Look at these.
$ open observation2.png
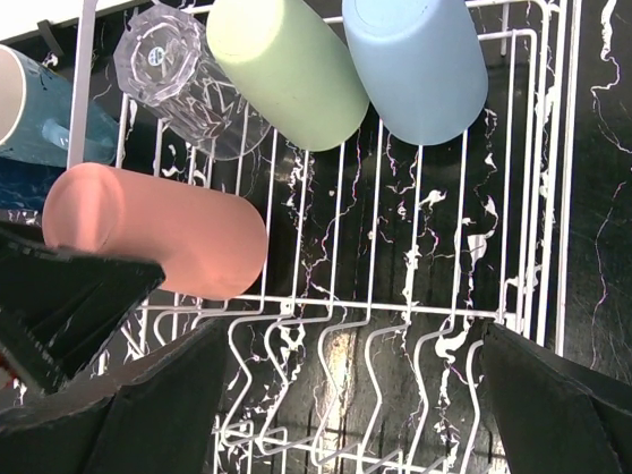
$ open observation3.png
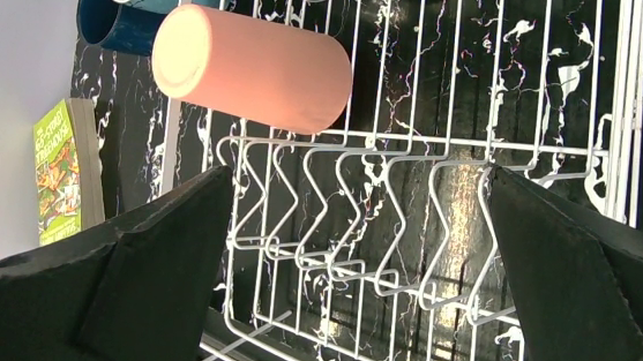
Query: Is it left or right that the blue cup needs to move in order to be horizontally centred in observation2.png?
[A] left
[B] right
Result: [B] right
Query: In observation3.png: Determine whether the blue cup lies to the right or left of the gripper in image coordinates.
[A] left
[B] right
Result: [A] left
